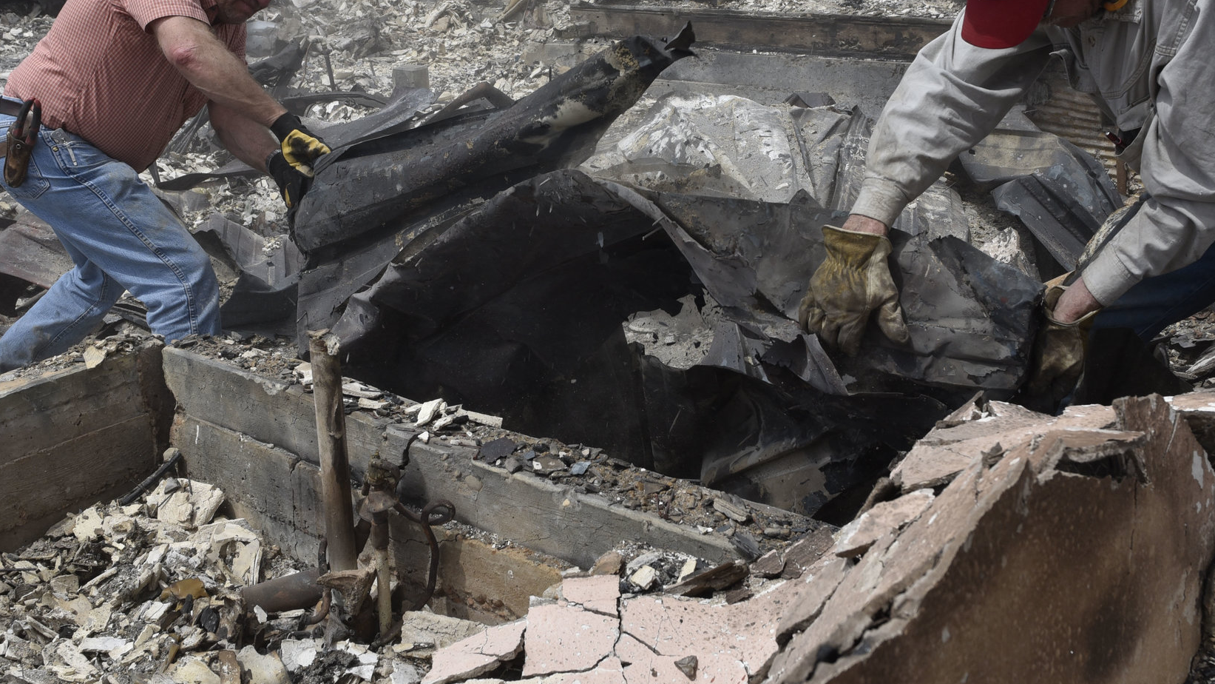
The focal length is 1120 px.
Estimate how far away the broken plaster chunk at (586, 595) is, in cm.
240.4
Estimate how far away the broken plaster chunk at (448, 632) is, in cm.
282.4
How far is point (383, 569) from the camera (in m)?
2.994
